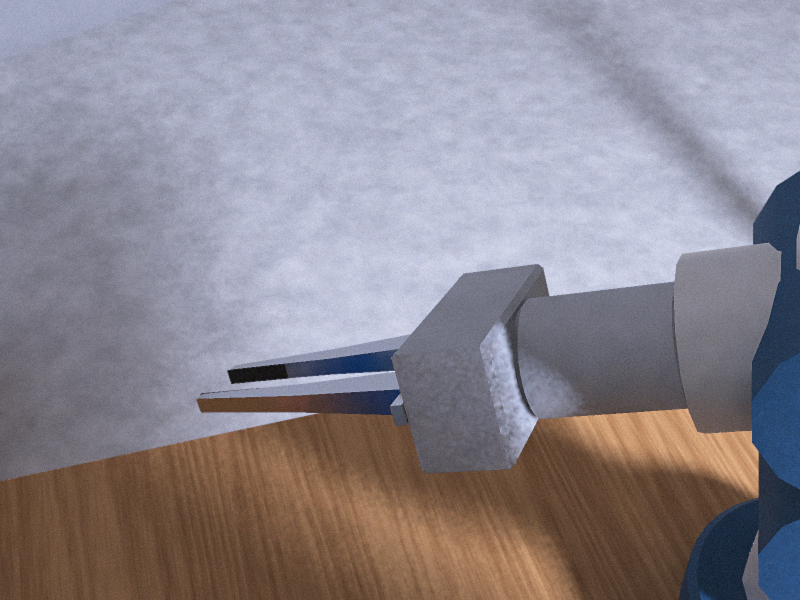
depth of the surface at (387, 420) relative to the surface at (749, 532), how much more
0.101 meters.
Check which of the surface at (703, 469) and the surface at (586, 67) is farther from the camera.
The surface at (586, 67).
Which one is closer up, the surface at (568, 450) or the surface at (427, 161)?
The surface at (568, 450).
distance camera the surface at (734, 596)
0.542 meters.
